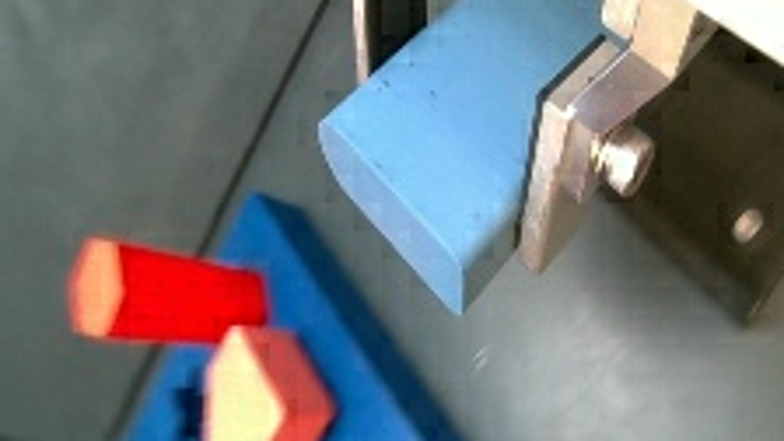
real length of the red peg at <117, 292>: 0.105 meters
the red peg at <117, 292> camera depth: 0.271 meters
